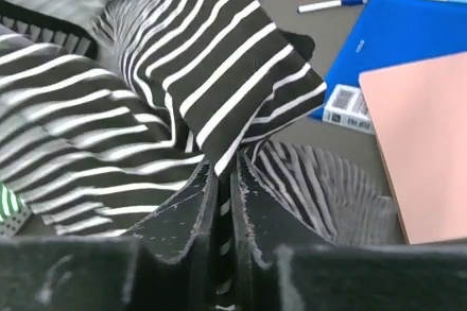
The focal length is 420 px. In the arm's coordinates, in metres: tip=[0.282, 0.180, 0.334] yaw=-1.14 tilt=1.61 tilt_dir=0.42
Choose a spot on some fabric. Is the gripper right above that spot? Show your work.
Fabric: at (205, 75)
Spot straight below the gripper: (226, 160)
Gap right in the image ≈ 0.001 m
Gap up in the image ≈ 0.019 m
Image right, in the arm's axes = (cos(yaw), sin(yaw)) = (cos(-1.14), sin(-1.14)) = (0.418, -0.909)
Image up, in the arm's axes = (-sin(yaw), cos(yaw)) = (0.909, 0.418)
Move = gap right * image right + gap up * image up = 0.001 * (0.418, -0.909) + 0.019 * (0.909, 0.418) = (0.018, 0.007) m
Goal = tip + move = (0.282, 0.180) + (0.018, 0.007) = (0.300, 0.187) m
Length of the move = sqrt(0.018^2 + 0.007^2) = 0.019 m
Lined up (within 0.02 m)? 0.019 < 0.02, so yes
